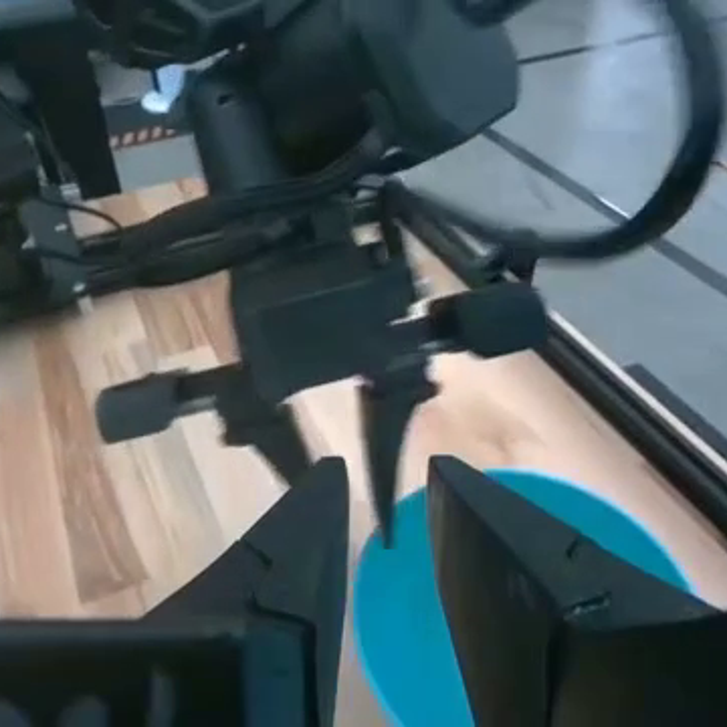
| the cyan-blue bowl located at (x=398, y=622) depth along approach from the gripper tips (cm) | 15 |
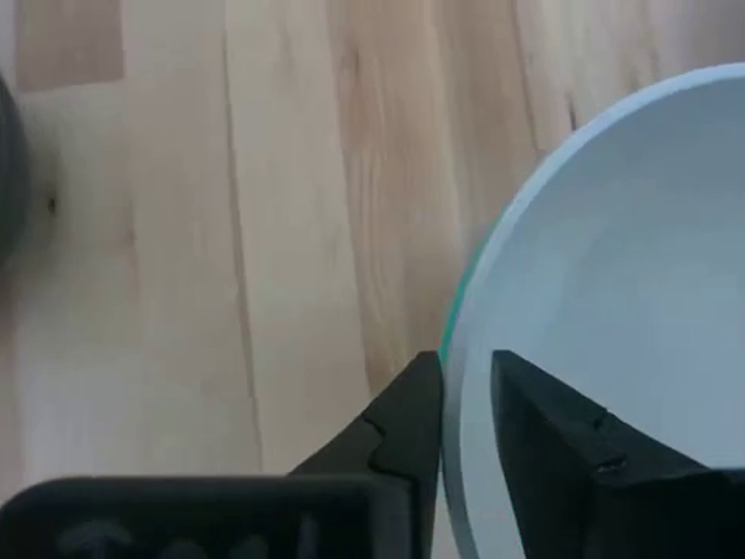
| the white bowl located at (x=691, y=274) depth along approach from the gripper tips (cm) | 4 |
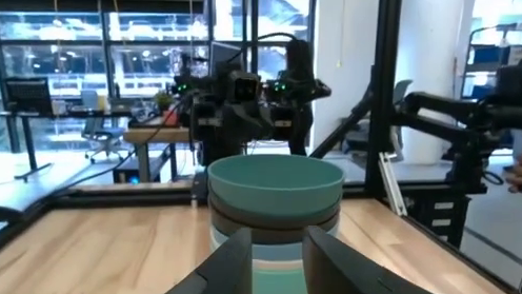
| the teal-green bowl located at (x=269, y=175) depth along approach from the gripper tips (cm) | 32 |
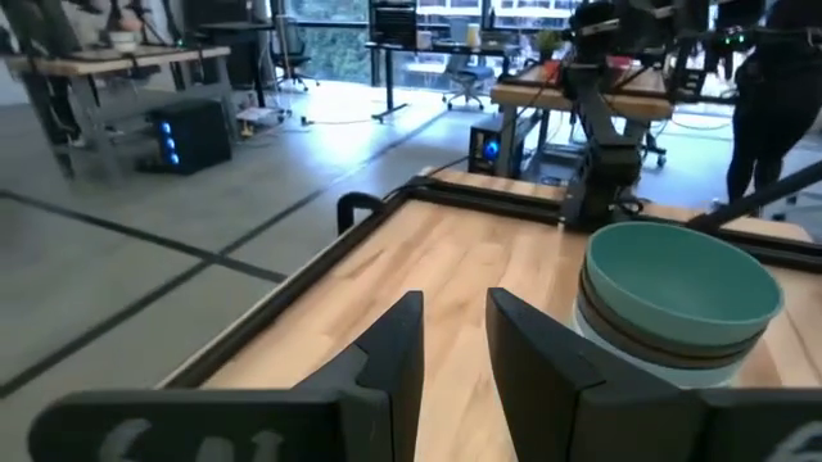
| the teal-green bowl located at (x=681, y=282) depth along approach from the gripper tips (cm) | 28 |
